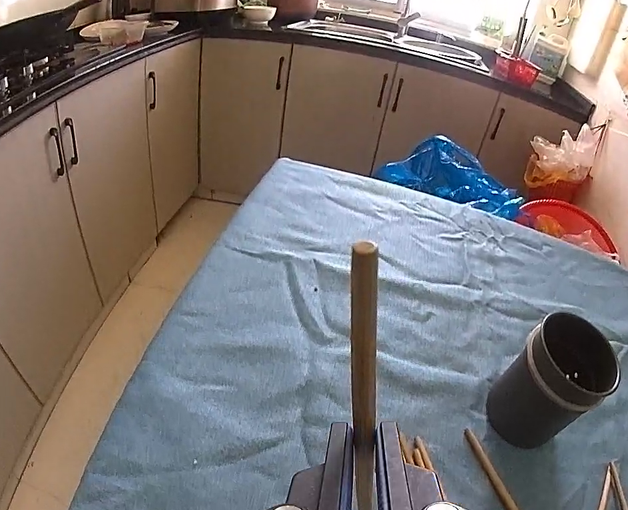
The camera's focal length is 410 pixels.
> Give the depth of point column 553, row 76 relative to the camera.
147.3 centimeters
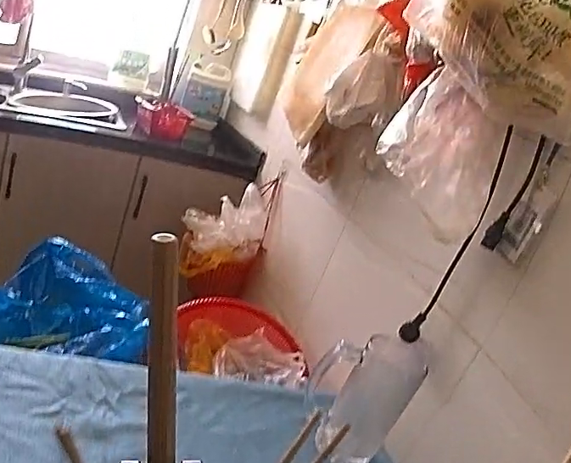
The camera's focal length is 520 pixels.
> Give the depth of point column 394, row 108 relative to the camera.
95.5 centimeters
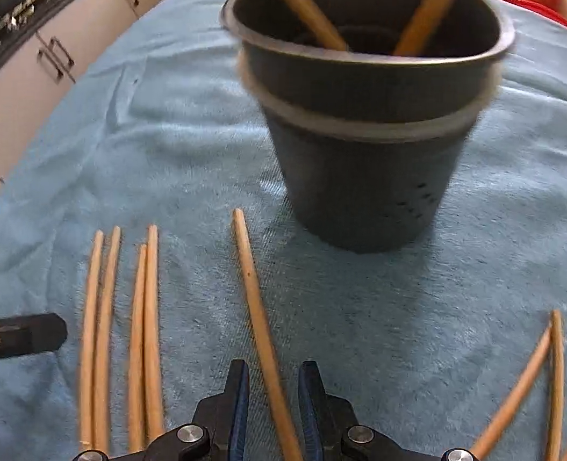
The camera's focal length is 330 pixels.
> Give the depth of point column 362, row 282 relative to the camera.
13.8 centimeters
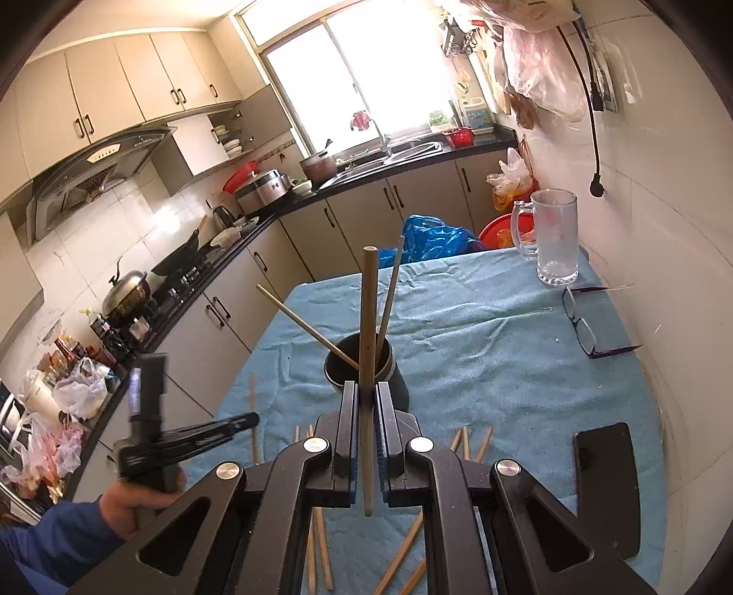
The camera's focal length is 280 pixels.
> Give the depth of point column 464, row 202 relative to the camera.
130.3 centimeters
